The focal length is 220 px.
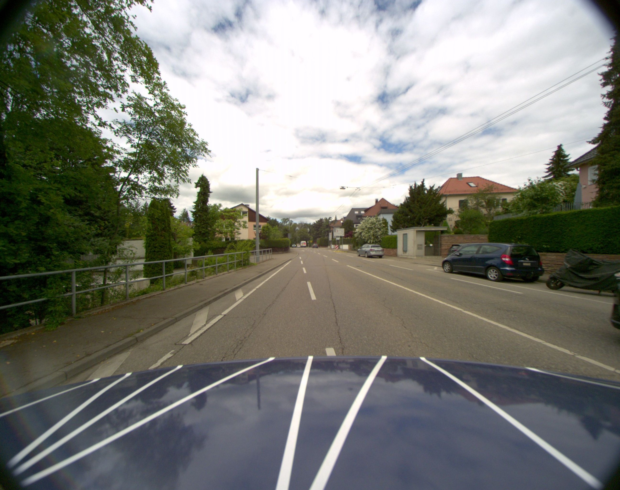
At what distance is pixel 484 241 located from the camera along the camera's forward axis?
1977 cm

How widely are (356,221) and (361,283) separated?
58.7 m

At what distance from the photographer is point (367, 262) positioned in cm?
1863

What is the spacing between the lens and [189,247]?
2114 centimetres

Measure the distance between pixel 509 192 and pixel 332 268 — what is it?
101 ft

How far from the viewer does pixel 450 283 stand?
29.6 ft

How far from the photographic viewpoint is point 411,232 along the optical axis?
69.7 feet

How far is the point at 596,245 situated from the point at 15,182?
1754 cm

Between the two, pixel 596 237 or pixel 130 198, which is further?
pixel 596 237

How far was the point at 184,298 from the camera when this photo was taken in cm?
670

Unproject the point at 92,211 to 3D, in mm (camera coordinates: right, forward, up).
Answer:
(-5113, 5092, 840)

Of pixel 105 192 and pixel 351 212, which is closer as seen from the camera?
pixel 105 192

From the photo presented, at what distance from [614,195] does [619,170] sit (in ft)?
3.49

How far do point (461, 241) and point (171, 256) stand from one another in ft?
79.7

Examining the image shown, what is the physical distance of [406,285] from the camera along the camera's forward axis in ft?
28.1

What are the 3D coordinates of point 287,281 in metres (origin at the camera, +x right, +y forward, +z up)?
(-1.09, 10.05, -1.59)

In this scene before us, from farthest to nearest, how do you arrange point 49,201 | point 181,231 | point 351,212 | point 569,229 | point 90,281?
1. point 351,212
2. point 181,231
3. point 569,229
4. point 90,281
5. point 49,201

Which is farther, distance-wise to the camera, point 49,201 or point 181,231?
point 181,231

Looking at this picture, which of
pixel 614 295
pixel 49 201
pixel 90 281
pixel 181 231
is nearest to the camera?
pixel 49 201

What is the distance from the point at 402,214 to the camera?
31.0m

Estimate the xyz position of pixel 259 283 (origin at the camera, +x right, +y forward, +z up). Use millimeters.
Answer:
(-2356, 9950, -1628)

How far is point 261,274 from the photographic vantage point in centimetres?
1195

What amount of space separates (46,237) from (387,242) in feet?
86.2
